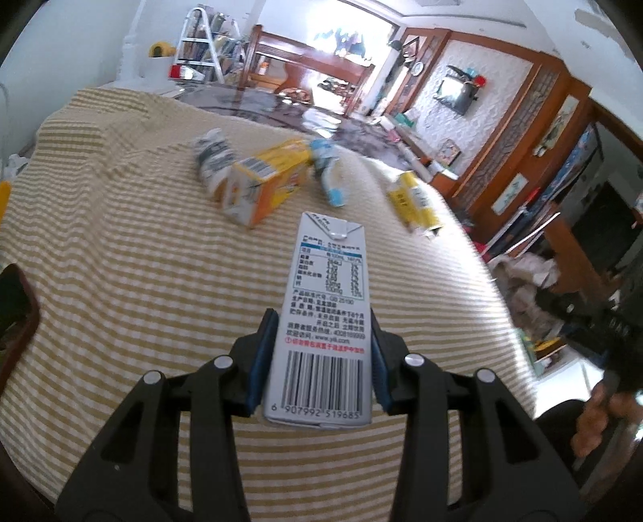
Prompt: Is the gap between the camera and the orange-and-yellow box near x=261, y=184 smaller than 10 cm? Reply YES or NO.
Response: NO

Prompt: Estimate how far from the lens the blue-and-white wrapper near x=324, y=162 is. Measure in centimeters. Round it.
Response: 28 cm

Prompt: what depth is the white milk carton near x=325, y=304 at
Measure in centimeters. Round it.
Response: 10 cm

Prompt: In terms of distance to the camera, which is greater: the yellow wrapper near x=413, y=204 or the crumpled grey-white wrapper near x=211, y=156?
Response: the yellow wrapper

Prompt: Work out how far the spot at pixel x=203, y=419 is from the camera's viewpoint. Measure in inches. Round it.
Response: 2 in

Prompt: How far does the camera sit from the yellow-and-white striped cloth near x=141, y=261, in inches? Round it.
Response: 7 in

